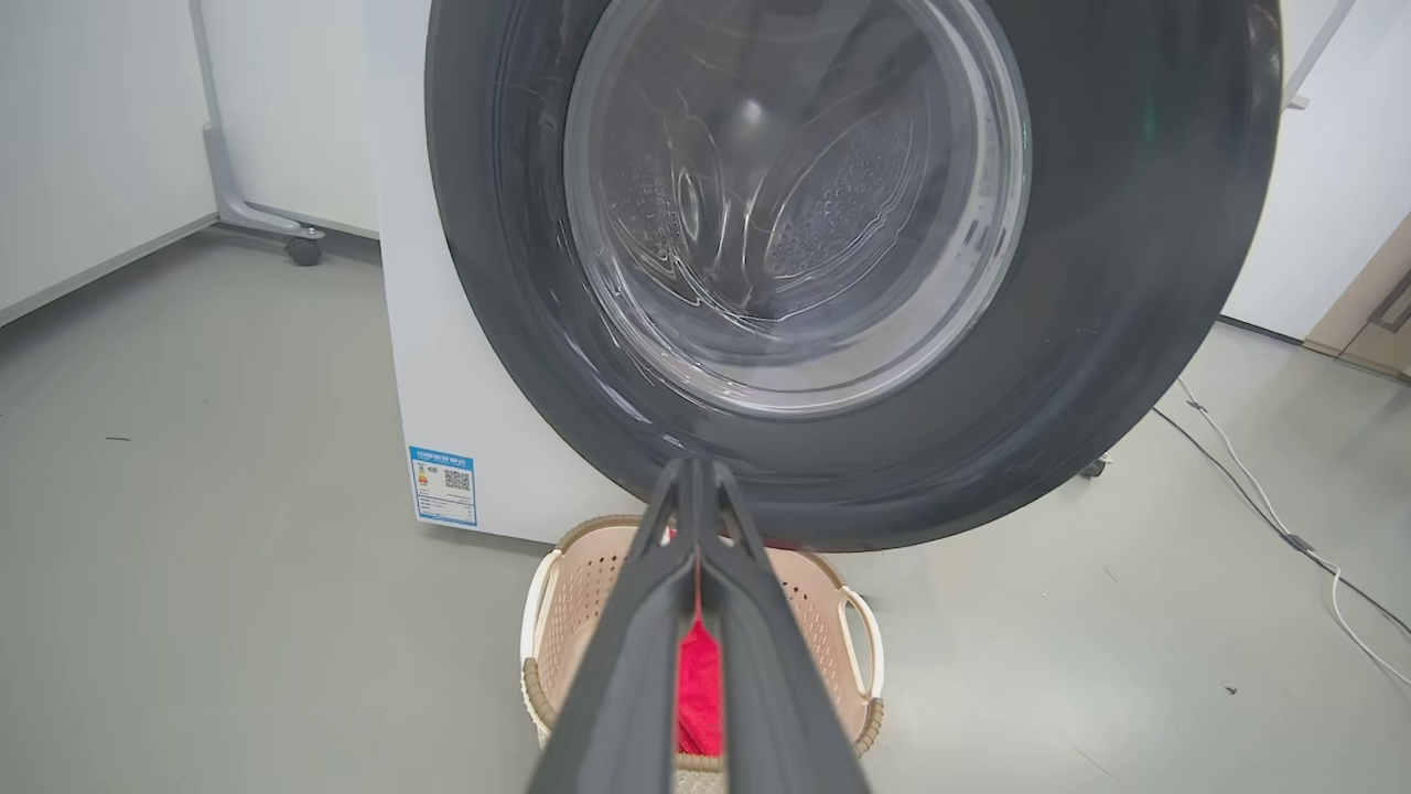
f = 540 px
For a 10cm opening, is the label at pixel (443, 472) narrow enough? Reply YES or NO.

YES

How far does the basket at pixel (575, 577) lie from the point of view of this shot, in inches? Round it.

19in

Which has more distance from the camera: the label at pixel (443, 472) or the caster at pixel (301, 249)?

the caster

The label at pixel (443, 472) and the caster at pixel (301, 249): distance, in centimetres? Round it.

70cm

